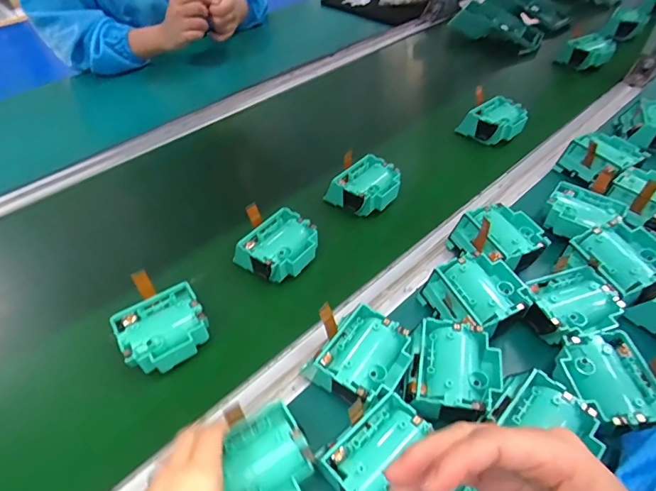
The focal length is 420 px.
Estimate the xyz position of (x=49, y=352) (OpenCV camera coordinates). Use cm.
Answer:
(-72.2, 27.9, 108.6)

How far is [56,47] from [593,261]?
94.0 cm

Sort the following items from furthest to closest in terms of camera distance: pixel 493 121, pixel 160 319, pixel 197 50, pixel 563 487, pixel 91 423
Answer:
1. pixel 91 423
2. pixel 197 50
3. pixel 493 121
4. pixel 160 319
5. pixel 563 487

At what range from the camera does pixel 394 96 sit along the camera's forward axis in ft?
3.63

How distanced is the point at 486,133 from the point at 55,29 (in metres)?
0.79

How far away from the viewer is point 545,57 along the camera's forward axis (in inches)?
31.99

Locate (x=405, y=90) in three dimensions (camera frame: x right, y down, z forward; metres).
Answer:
(0.201, -0.405, 1.093)

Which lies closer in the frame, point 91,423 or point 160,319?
point 160,319

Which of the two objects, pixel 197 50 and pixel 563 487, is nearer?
pixel 563 487

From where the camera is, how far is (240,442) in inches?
11.83

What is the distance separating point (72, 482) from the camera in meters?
1.10

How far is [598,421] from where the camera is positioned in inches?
12.13

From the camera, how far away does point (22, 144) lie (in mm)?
890

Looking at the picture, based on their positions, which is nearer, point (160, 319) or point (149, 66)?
point (160, 319)

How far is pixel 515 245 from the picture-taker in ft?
1.39

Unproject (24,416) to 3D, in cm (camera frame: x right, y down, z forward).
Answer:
(-77.0, 43.3, 106.3)

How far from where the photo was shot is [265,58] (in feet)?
2.99

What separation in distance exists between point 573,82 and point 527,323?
0.62m

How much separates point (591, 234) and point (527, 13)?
30.77 inches

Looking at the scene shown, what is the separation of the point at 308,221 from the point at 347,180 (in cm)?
9.8

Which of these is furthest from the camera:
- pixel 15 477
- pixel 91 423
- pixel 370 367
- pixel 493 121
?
pixel 91 423

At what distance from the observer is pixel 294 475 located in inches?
11.28

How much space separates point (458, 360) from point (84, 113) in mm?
911
